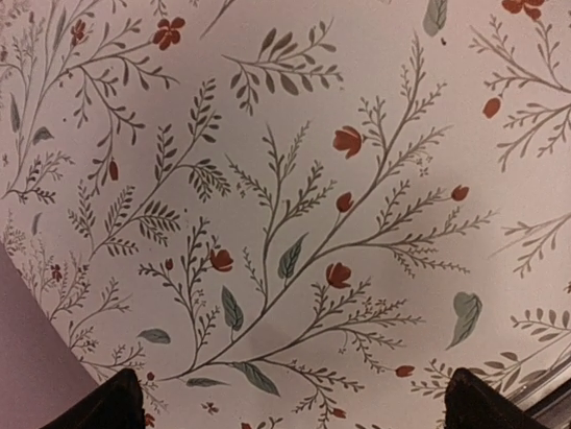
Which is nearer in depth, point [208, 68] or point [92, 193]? Closer: point [208, 68]
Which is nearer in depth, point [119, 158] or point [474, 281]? Closer: point [474, 281]
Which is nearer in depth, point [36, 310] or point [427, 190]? Closer: point [427, 190]
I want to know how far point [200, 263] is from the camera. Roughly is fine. Its depth is about 17 centimeters.
